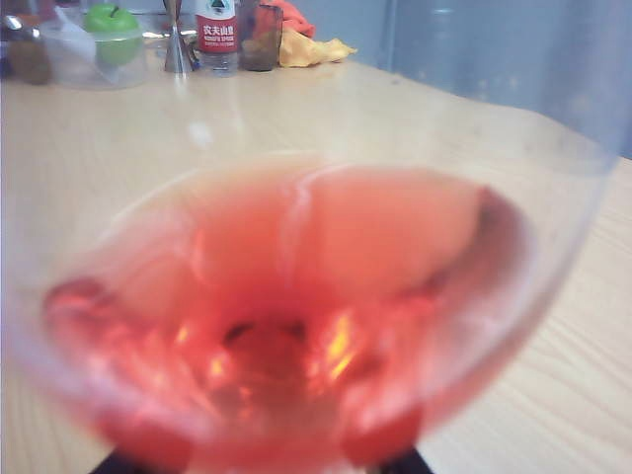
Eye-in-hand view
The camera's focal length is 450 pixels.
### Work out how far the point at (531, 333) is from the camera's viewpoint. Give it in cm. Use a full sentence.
The z-distance from the camera to the point at (531, 333) is 26.2 centimeters.

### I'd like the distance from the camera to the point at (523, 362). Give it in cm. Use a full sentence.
From the lens, the point at (523, 362) is about 24.0 centimeters away.

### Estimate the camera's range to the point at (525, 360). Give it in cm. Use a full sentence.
The point at (525, 360) appears at a camera distance of 24.1 centimeters.

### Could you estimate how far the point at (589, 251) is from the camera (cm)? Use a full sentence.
The point at (589, 251) is at a depth of 34.9 centimeters.

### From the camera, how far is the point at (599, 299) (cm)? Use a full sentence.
From the viewpoint of this photo, the point at (599, 299) is 29.4 centimeters away.

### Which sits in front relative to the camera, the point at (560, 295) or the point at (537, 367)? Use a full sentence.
In the depth comparison of the point at (560, 295) and the point at (537, 367), the closer one is the point at (537, 367).

